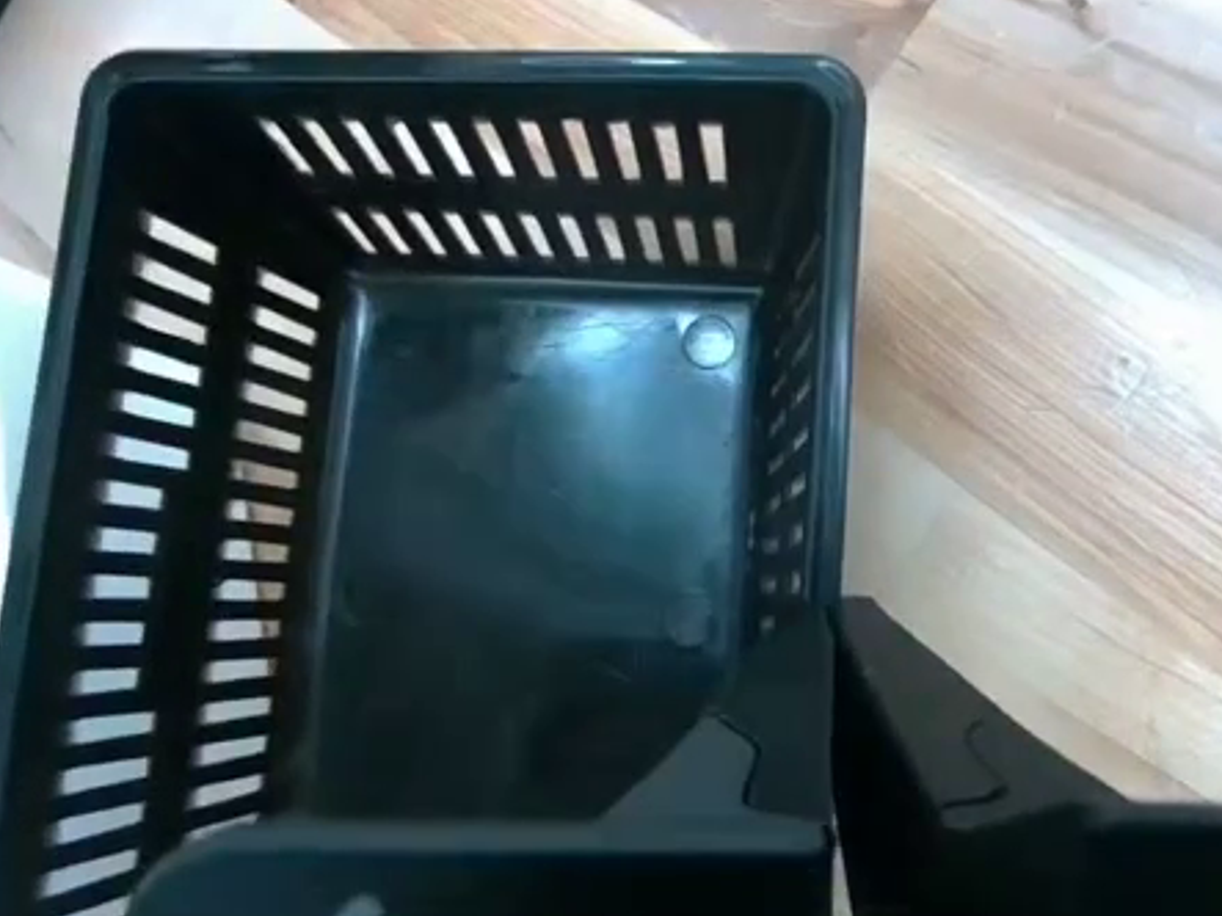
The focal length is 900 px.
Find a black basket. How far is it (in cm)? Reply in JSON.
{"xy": [428, 522], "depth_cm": 17.5}
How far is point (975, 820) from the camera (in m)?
0.06
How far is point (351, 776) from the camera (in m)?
0.17
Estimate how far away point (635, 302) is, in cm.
17.6
